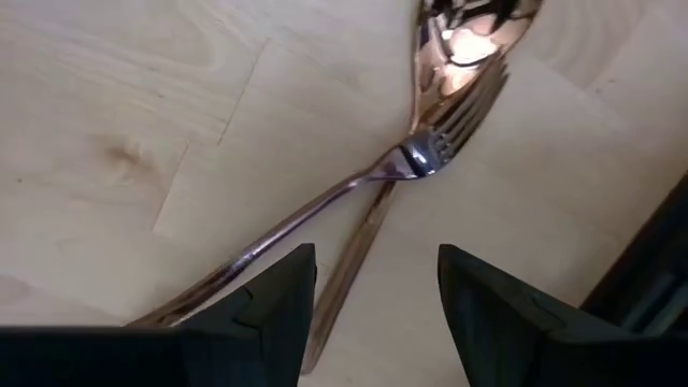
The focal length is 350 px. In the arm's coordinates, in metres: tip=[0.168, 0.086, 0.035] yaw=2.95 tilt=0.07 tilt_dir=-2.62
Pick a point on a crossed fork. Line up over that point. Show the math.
Crossed fork: pixel (403, 162)
Where the gripper would land: (363, 206)
Gap right in the image ≈ 0.016 m
Gap up in the image ≈ 0.019 m
Image right, in the arm's axes = (cos(yaw), sin(yaw)) = (cos(2.95), sin(2.95)) = (-0.982, 0.190)
Image up, in the arm's axes = (-sin(yaw), cos(yaw)) = (-0.190, -0.982)
Move = gap right × image right + gap up × image up = 0.016 × (-0.982, 0.190) + 0.019 × (-0.190, -0.982) = (-0.019, -0.016) m
Goal = tip + move = (0.168, 0.086) + (-0.019, -0.016) = (0.149, 0.070) m
Length of the move = √((-0.019)² + (-0.016)²) = 0.025 m
Lined up already (within 0.02 m)? 0.025 ≥ 0.02, so no
